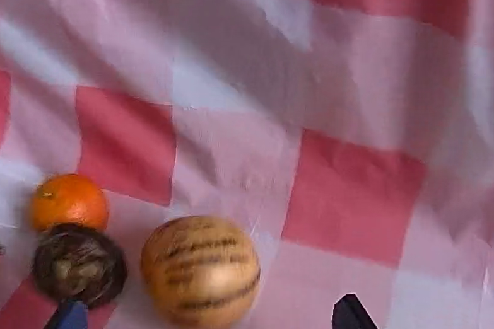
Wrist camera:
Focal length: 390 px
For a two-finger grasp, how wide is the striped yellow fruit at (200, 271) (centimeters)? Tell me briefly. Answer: The true width of the striped yellow fruit at (200, 271) is 4.3 centimeters.
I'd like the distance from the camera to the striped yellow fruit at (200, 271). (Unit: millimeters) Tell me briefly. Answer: The camera sees the striped yellow fruit at (200, 271) at a depth of 131 millimeters.
